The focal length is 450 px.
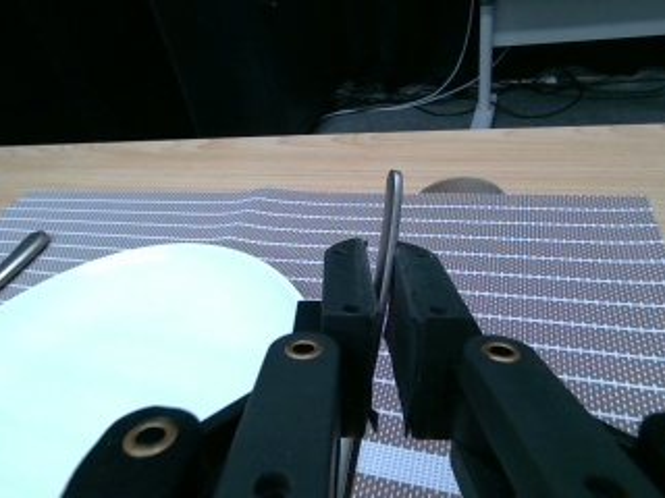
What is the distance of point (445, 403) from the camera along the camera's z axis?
0.08m

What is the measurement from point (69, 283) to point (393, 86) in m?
1.82

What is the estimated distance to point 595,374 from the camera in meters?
0.16

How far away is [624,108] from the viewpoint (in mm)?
1443

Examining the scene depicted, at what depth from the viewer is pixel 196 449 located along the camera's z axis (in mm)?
56

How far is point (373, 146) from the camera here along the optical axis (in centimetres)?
32.1

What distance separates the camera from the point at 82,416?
18.7 centimetres

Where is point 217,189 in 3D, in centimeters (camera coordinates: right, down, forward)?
(-8.1, -4.2, 31.9)

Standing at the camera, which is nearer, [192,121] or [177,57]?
[177,57]

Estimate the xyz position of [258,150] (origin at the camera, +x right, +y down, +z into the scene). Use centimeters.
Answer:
(-5.7, -7.7, 35.3)

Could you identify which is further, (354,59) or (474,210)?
(354,59)

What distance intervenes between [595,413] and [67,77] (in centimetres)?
144.8

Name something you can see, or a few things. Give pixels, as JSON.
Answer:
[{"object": "thin metal utensil", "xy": [391, 235]}]

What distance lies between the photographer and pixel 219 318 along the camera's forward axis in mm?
211

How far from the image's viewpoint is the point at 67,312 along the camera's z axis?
23.4 centimetres

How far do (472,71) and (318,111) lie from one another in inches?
23.75

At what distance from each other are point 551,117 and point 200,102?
113.5 centimetres

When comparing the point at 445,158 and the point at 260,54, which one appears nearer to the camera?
the point at 445,158
